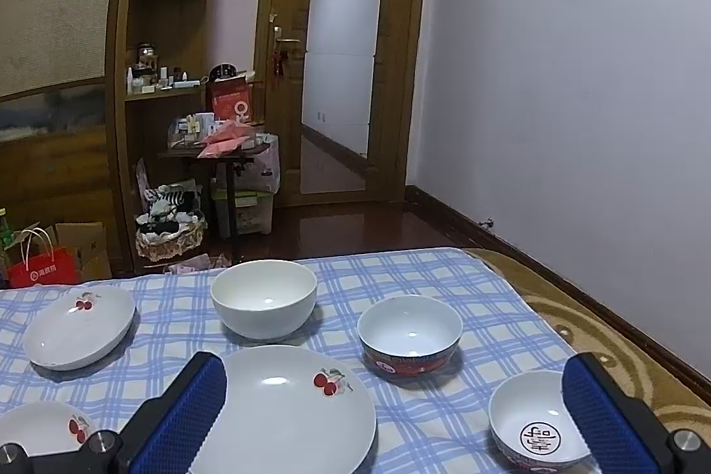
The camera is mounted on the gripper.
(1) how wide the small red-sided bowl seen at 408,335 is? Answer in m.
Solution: roughly 0.112 m
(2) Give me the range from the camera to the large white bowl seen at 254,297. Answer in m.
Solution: roughly 0.506 m
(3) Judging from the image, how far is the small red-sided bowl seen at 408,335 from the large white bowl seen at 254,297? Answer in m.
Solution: roughly 0.212 m
